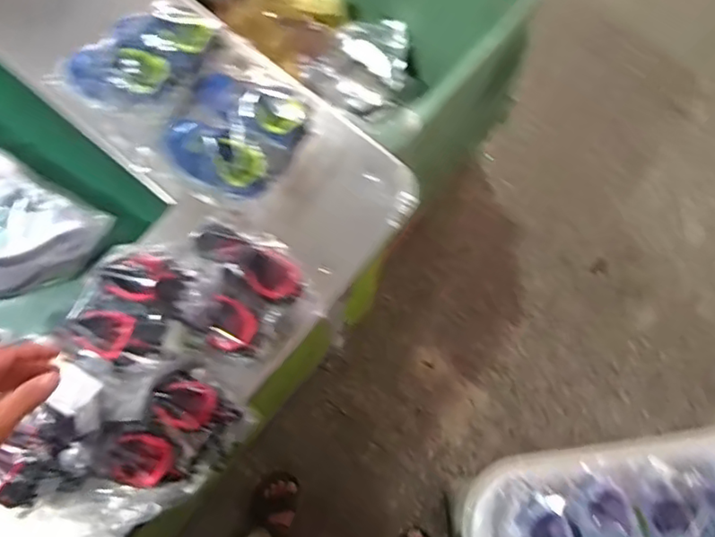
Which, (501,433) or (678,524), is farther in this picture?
(501,433)

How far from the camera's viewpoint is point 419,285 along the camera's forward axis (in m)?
1.515

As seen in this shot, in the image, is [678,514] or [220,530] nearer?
[678,514]

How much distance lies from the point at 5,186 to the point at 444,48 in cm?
88.3

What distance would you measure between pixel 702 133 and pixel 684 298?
598 mm

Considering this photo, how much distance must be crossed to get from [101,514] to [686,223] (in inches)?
67.85

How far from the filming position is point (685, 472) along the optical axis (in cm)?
76.1

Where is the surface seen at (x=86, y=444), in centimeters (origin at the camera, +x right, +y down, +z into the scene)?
(-30.1, 19.6, 66.9)

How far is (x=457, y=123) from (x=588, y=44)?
1.119 meters

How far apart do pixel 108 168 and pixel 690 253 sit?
1.576 metres

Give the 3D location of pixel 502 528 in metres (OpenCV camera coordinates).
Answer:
(0.186, 0.332, 0.771)

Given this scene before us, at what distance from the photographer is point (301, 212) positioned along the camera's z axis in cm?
80.3

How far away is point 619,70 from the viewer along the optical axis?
193.5 cm

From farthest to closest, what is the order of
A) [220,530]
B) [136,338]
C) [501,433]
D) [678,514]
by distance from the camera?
1. [501,433]
2. [220,530]
3. [678,514]
4. [136,338]

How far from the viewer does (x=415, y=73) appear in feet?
4.431

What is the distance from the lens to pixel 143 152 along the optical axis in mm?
829

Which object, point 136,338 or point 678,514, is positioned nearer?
point 136,338

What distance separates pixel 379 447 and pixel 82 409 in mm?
877

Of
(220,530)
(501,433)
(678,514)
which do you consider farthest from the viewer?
(501,433)

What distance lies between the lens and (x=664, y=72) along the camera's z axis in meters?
1.866

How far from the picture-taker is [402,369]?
4.808 ft

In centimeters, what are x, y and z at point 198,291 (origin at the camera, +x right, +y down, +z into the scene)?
(-17.9, 2.6, 68.1)

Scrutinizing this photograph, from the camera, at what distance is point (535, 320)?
1588 mm
